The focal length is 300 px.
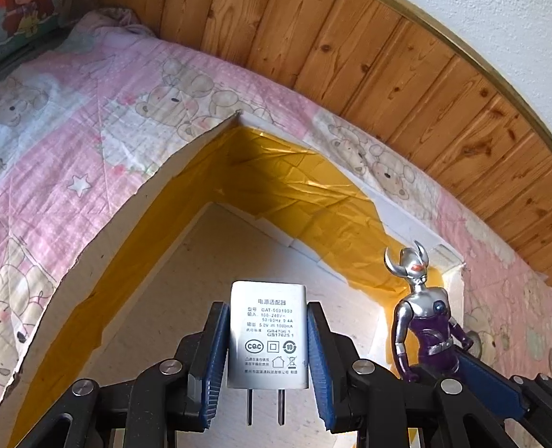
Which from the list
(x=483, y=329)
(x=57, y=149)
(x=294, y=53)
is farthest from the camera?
(x=294, y=53)

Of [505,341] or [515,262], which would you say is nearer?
[505,341]

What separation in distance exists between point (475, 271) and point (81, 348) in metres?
0.524

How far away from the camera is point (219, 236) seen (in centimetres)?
28.1

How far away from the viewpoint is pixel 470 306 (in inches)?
14.01

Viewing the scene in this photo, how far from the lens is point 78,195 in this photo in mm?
250

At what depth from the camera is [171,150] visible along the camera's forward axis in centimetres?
31.8

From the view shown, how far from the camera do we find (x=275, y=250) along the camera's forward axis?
0.966 feet

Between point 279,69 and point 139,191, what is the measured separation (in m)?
0.386

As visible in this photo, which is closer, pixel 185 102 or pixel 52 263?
pixel 52 263

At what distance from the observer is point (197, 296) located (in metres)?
0.245

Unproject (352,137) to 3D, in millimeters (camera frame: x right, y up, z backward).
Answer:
(120, 136, -444)

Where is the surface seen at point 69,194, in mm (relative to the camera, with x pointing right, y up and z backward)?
(-208, 32, -246)

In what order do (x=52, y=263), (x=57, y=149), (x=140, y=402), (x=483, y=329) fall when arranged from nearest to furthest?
(x=140, y=402), (x=52, y=263), (x=57, y=149), (x=483, y=329)

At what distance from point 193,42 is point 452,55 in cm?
42.1

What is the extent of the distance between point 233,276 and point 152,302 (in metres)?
0.077

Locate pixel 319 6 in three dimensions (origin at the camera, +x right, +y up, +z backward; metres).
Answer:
(0.065, 0.312, -0.339)

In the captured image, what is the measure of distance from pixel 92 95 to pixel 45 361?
13.75 inches

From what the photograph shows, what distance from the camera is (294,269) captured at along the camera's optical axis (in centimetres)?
29.2

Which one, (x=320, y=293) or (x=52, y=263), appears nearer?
(x=52, y=263)

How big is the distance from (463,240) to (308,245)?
12.63 inches

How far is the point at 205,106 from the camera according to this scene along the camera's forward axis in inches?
14.79

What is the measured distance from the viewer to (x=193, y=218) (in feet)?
0.875
